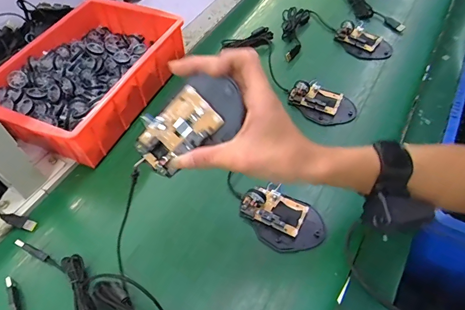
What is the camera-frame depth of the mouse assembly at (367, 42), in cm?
66.2
